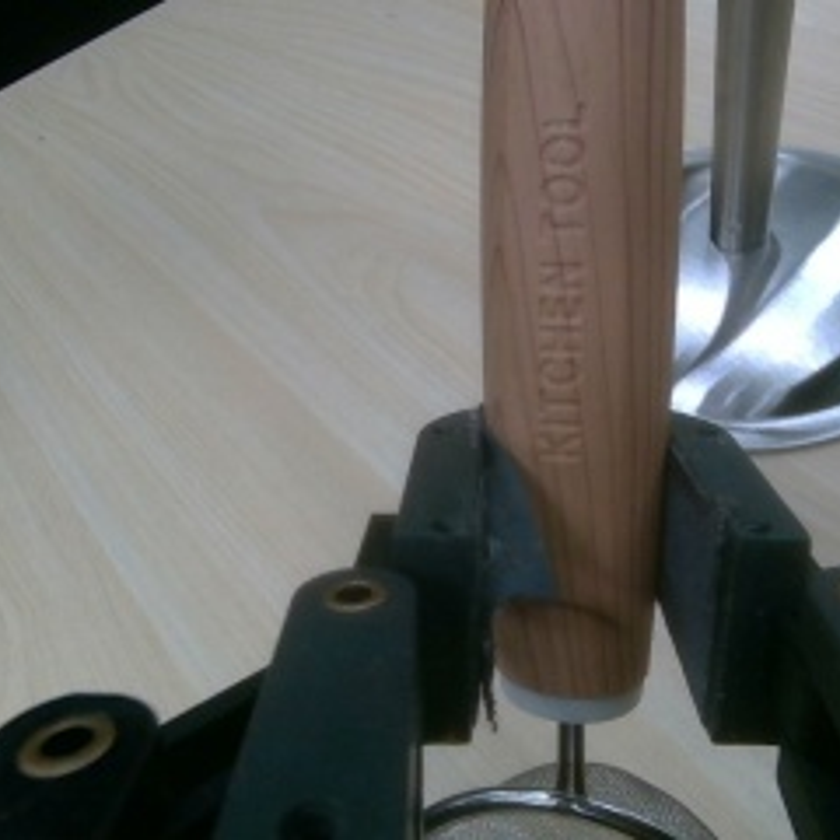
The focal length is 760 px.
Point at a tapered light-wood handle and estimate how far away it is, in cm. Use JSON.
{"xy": [582, 96], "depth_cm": 7.7}
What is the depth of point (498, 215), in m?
0.084
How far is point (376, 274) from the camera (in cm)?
30.1
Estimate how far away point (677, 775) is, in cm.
17.5
